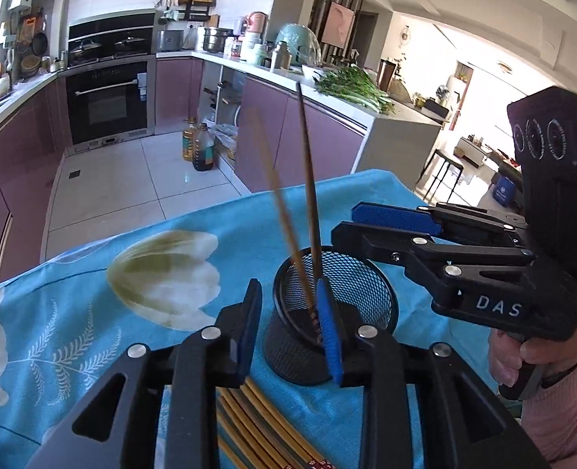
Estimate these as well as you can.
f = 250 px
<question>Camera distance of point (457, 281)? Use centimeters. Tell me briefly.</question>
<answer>Point (457, 281) appears at a camera distance of 8 centimeters.</answer>
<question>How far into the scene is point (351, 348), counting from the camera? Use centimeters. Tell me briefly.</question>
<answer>The camera sees point (351, 348) at a depth of 8 centimeters.</answer>
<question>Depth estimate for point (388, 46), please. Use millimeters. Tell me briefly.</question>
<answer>The depth of point (388, 46) is 3281 millimeters.</answer>
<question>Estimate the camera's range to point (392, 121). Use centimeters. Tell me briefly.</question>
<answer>In camera coordinates, point (392, 121) has a depth of 70 centimeters.</answer>
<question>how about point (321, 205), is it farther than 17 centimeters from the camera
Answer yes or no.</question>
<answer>yes</answer>
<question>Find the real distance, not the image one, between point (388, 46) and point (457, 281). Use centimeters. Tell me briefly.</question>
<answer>As the crow flies, point (388, 46) to point (457, 281) is 495 centimeters.</answer>
